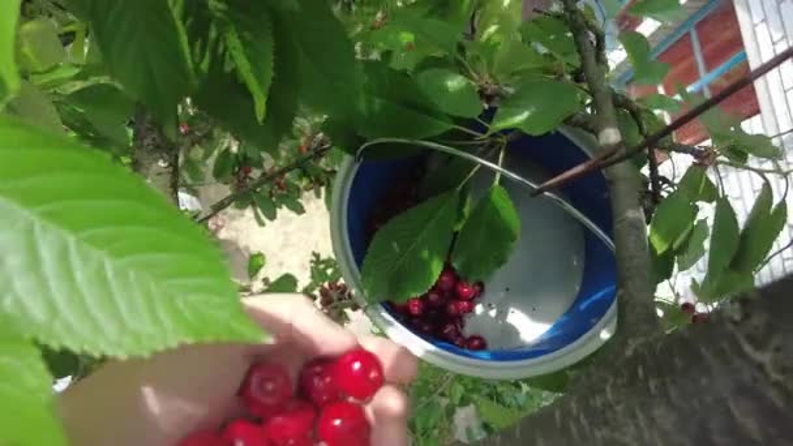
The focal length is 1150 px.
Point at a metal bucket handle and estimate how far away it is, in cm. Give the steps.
Location: (504, 172)
Opposite edges: (371, 141), (613, 243)
Apparent size = √((613 − 371)² + (243 − 141)²) = 263 px
True size ≈ 23.3 cm
Distance = focal length × true size / apparent size = 1150 × 23.3 / 263 = 101.9 cm
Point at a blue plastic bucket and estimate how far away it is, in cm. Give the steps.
Location: (530, 283)
Opposite edges: (331, 221), (613, 291)
Apparent size = √((613 − 331)² + (291 − 221)²) = 291 px
True size ≈ 28.4 cm
Distance = focal length × true size / apparent size = 1150 × 28.4 / 291 = 112.2 cm
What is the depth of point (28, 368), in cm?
55.7
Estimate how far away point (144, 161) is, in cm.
94.3
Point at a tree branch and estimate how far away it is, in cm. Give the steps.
Location: (265, 180)
Opposite edges: (196, 221), (329, 144)
Apparent size = √((329 − 196)² + (221 − 144)²) = 154 px
True size ≈ 16.7 cm
Distance = focal length × true size / apparent size = 1150 × 16.7 / 154 = 124.7 cm
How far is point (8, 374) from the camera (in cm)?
55.7
